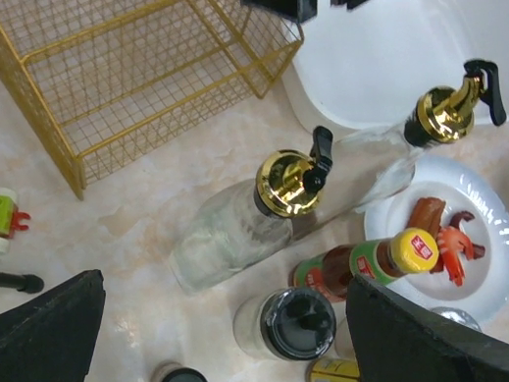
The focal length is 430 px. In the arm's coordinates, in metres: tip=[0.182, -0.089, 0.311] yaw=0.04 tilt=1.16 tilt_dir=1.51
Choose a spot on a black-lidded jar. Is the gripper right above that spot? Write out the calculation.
Black-lidded jar: at (284, 320)
Spot straight below the gripper: (153, 329)
Offset right in the image ≈ 0.099 m
Offset up in the image ≈ 0.003 m
Image right, in the arm's axes = (cos(yaw), sin(yaw)) = (cos(0.04), sin(0.04)) = (0.999, 0.040)
Image up, in the arm's axes = (-sin(yaw), cos(yaw)) = (-0.040, 0.999)
Move = offset right × image right + offset up × image up = 0.099 × (0.999, 0.040) + 0.003 × (-0.040, 0.999) = (0.099, 0.007) m
Goal = tip + move = (0.182, -0.089) + (0.099, 0.007) = (0.281, -0.082) m
Length of the move = √(0.099² + 0.007²) = 0.099 m
Lined up (within 0.02 m)? 0.099 ≥ 0.02, so no
